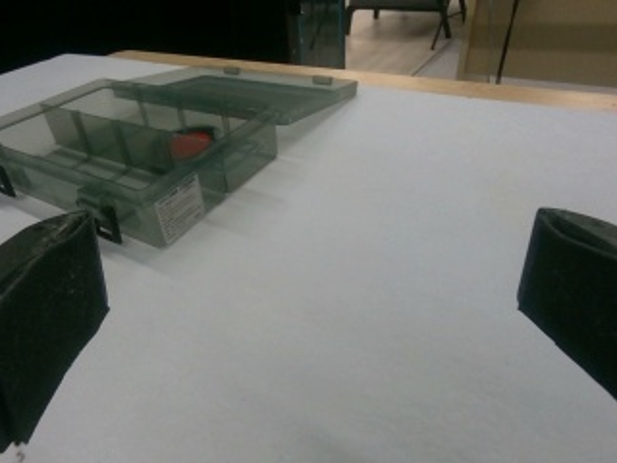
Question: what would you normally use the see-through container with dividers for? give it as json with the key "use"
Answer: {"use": "storing and sorting small items"}

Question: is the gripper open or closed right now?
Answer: it's open

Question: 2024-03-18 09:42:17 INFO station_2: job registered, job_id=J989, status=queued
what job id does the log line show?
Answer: the job id in the log is J989.

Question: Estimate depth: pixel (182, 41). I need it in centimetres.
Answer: roughly 112.1cm

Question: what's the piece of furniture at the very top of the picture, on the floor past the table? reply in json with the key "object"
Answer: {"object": "chair"}

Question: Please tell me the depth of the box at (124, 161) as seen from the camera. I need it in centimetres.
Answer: roughly 31.6cm

